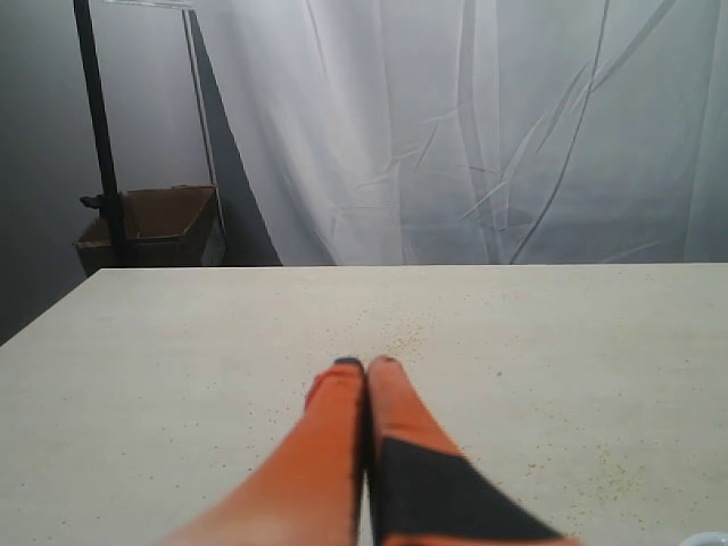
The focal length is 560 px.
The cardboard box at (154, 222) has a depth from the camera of 120.1 centimetres.
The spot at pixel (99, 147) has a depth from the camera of 87.5 centimetres.
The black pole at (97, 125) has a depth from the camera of 86.0 centimetres.
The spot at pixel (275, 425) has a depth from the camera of 45.5 centimetres.
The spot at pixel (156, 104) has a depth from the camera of 113.6 centimetres.
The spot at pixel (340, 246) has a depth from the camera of 97.5 centimetres.
